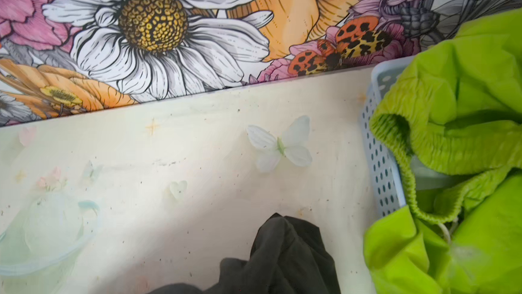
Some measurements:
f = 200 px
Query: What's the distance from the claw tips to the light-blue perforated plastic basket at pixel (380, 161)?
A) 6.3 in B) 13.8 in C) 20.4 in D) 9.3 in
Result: D
